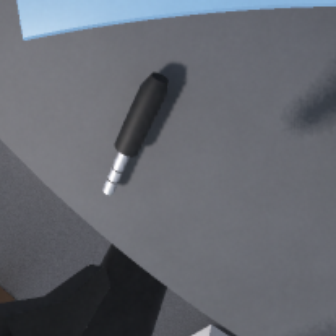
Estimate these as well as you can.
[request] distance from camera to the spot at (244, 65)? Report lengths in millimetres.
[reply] Looks like 172 mm.
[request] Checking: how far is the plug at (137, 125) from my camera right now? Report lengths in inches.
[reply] Around 7.3 in.
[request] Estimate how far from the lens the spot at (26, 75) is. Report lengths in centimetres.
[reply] Roughly 20.6 cm.
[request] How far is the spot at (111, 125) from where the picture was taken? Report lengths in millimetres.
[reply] Maybe 205 mm.
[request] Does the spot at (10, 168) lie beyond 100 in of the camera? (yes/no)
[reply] no
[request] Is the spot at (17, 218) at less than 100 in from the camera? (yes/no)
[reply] yes
